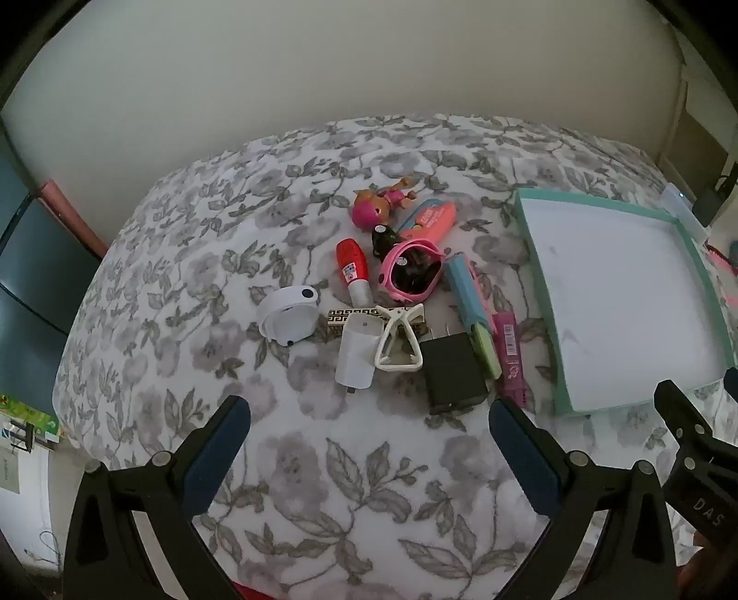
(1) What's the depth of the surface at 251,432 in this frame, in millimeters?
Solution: 218 mm
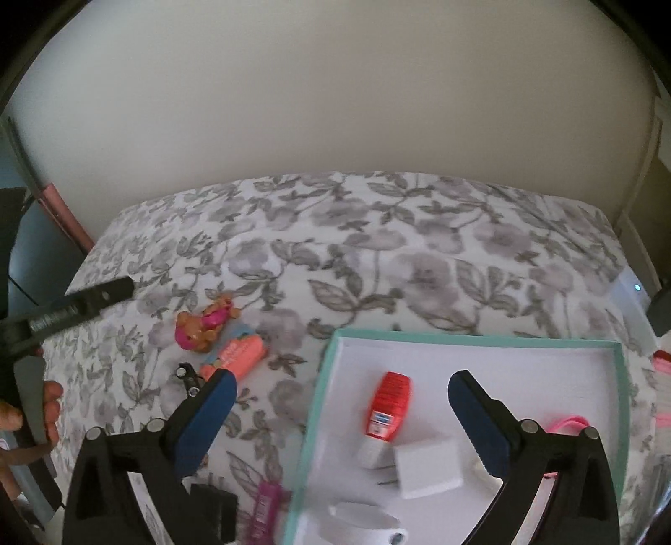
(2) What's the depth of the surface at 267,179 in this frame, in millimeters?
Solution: 420 mm
